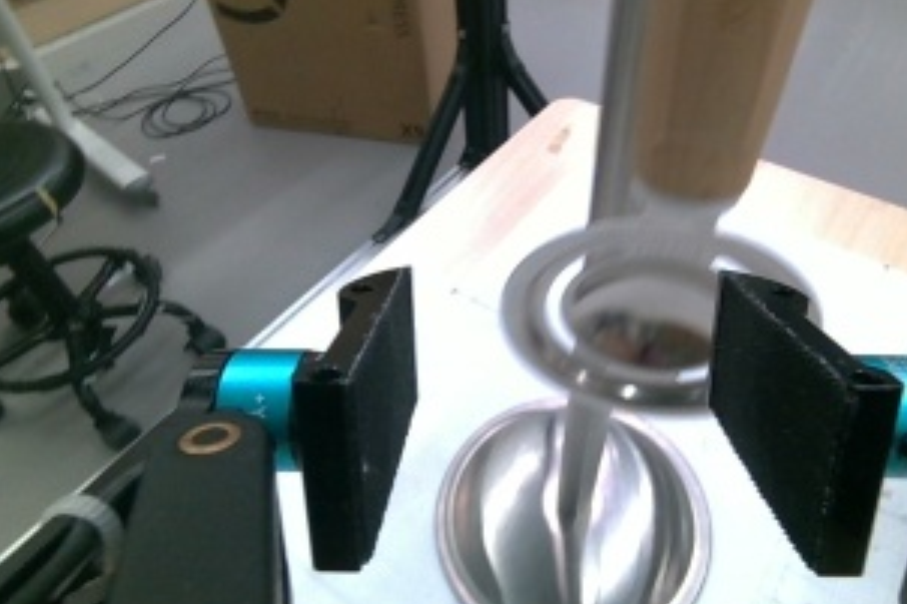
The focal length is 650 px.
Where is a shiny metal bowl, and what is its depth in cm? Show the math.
Pixel: (593, 581)
Edge pixels: (439, 524), (707, 524)
Size in the image = 707 − 439 = 268 px
True size ≈ 14.4 cm
Depth = focal length × true size / size in the image = 650 × 14.4 / 268 = 34.9 cm
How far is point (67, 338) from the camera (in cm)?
109.3
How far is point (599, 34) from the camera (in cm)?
204.1
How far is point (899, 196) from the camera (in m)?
1.50
